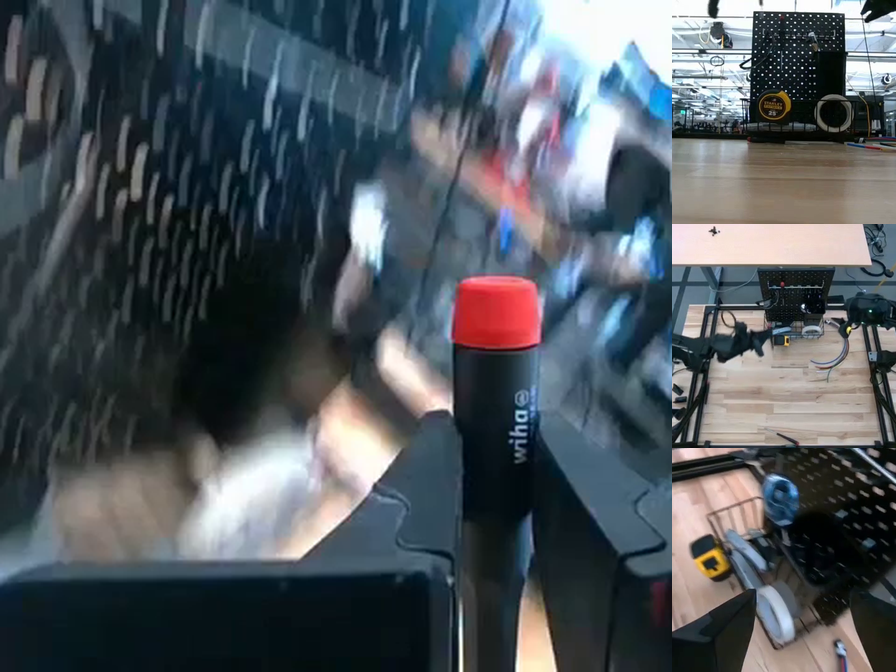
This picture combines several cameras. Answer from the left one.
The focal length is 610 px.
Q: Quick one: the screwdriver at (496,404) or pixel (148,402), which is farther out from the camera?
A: I'd go with pixel (148,402).
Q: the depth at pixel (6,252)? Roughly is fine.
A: Depth: 28 centimetres.
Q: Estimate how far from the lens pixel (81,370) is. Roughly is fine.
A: 36 centimetres, roughly.
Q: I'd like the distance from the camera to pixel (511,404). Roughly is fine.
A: Pixel (511,404) sits about 9 centimetres away.
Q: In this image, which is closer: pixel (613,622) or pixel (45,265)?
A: Going with pixel (613,622).
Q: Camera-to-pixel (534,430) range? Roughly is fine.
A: That's 9 centimetres.
